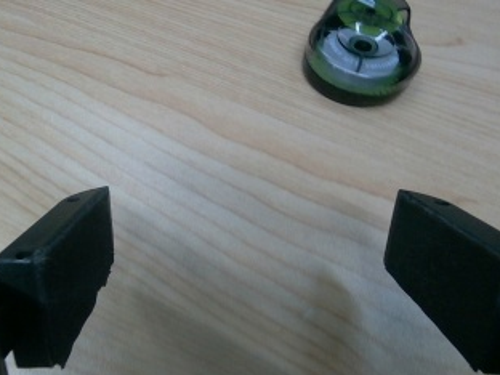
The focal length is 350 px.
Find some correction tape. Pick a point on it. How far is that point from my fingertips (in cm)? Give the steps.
Where the fingertips would meet: at (241, 212), depth ≈ 11.2 cm
Correction tape: at (362, 52), depth ≈ 15.0 cm
Forward = object depth - fingertip depth = 15.0 - 11.2 = 3.8 cm
Right of the fingertips ≈ 5.5 cm
Down from the fingertips ≈ -6.7 cm
Total distance = √(forward² + right² + down²) = √(3.8² + 5.5² + (-6.7)²) = 9.5 cm
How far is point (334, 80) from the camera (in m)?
0.15
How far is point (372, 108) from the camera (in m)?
0.15
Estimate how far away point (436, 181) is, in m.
0.13
